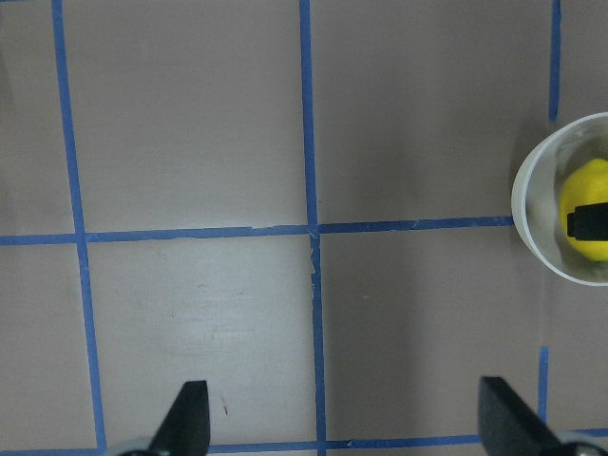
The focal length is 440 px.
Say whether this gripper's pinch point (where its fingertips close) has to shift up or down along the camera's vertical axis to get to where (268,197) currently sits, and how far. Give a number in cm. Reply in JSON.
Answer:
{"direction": "up", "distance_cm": 8.9}

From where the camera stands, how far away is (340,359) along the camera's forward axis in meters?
0.470

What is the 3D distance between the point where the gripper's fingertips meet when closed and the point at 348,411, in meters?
0.349

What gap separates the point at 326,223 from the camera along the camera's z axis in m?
0.451

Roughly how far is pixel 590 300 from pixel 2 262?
2.024 ft

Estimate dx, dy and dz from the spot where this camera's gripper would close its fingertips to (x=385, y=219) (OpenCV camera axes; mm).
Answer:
(67, -66, 290)

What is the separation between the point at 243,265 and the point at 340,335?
0.416ft

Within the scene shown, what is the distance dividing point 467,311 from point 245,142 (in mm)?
290

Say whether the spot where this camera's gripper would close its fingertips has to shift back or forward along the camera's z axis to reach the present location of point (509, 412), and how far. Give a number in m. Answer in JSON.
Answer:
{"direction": "back", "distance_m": 0.038}

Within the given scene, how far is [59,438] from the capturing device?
481 mm

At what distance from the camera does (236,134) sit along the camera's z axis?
17.28 inches

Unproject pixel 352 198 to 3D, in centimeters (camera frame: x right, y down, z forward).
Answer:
(4.5, -3.0, 44.7)

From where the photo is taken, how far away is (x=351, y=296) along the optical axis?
461mm

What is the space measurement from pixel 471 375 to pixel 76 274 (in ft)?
1.417

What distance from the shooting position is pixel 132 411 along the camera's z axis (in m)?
0.477

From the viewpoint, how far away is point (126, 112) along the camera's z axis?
0.436 metres

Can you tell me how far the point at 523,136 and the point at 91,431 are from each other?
1.817 ft

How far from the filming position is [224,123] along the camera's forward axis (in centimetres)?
43.8

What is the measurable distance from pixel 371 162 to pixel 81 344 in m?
0.361

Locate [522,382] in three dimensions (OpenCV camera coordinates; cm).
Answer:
(23.2, 16.7, 47.3)

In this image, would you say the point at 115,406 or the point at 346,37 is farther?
the point at 115,406

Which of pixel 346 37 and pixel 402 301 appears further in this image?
pixel 402 301

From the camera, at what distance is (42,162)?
0.443 metres

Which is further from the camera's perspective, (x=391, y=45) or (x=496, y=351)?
(x=496, y=351)

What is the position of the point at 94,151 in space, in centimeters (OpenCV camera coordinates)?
(-21.5, -7.6, 44.1)
